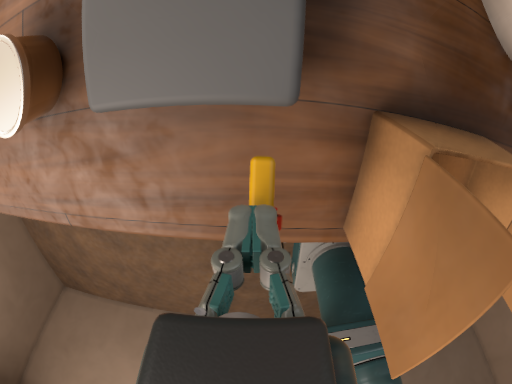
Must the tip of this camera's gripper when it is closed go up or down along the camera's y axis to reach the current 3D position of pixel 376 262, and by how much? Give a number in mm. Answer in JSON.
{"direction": "down", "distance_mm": 40}

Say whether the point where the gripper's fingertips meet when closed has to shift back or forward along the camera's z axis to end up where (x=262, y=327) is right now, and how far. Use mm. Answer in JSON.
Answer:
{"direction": "back", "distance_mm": 84}

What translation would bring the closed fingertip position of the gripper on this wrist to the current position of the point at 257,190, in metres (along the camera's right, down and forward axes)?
(0.002, -0.020, 0.018)

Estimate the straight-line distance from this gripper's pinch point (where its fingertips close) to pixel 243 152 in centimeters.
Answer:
10.8

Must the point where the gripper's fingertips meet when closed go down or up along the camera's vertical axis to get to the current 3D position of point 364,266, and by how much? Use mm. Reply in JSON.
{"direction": "down", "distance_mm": 50}

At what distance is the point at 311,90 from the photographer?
180 mm

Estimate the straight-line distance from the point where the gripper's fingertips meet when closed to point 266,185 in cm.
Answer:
3.0

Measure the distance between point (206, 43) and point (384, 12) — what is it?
15.8cm

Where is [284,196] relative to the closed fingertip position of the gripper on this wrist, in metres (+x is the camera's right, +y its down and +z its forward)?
(0.031, -0.014, 0.118)

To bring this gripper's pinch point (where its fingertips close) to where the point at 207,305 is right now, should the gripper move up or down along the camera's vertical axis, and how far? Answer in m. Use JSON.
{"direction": "down", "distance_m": 0.021}

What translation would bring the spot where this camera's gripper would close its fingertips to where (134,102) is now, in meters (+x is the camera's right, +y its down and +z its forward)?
(-0.072, -0.073, 0.003)

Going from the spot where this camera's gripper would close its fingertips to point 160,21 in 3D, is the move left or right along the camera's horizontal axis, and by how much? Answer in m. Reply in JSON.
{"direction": "left", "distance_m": 0.050}

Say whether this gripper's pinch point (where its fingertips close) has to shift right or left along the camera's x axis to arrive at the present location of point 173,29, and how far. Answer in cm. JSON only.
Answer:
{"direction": "left", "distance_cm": 4.3}

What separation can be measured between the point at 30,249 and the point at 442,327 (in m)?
2.561

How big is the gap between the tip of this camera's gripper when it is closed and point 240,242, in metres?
0.020

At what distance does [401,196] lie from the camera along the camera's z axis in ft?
0.475

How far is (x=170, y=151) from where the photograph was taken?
0.691 ft

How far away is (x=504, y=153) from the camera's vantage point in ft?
0.449

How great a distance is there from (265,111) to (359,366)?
1.689ft

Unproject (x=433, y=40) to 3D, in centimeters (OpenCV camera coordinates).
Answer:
(16.7, -14.3, 14.2)
